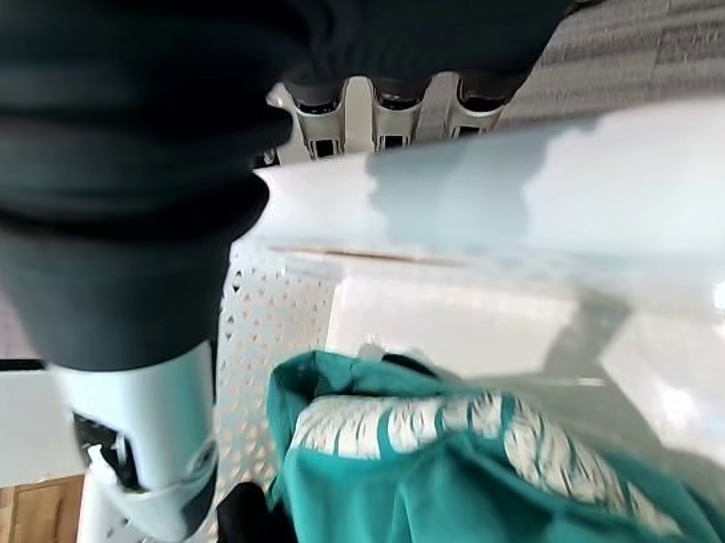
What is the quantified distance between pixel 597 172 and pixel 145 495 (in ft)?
0.302

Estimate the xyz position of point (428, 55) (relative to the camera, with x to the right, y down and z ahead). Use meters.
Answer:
(0.013, -0.041, 0.084)

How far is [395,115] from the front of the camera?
0.137 meters

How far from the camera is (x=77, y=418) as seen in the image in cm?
6.0

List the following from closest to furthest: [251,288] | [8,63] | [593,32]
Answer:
[8,63], [251,288], [593,32]

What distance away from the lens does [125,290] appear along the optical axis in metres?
0.050

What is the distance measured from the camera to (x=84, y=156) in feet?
0.138

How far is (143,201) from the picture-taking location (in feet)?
0.157

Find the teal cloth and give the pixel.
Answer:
(477, 491)

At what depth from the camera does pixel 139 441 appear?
6.1 cm

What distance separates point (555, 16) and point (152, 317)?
0.284 feet

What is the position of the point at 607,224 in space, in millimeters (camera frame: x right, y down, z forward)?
(43, -8, 75)

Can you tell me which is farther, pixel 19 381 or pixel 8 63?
pixel 19 381

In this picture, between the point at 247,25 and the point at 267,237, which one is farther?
the point at 267,237

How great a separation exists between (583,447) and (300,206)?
4.59 inches

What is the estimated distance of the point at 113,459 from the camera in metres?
0.062

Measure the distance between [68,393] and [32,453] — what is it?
0.312 m

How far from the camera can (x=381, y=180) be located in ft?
0.366
